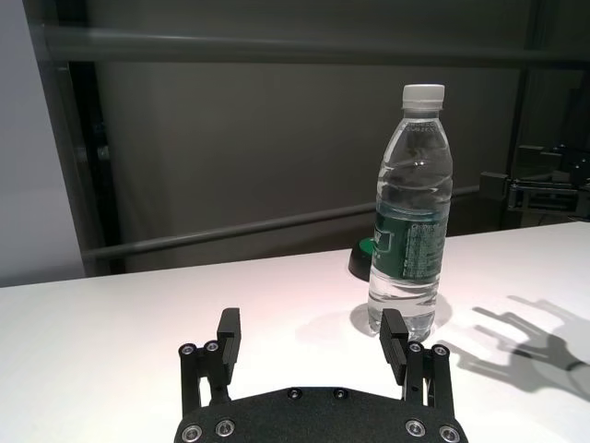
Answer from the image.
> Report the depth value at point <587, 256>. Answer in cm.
around 49.7 cm
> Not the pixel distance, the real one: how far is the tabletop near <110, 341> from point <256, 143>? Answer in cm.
around 63.7 cm
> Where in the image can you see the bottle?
<411, 217>
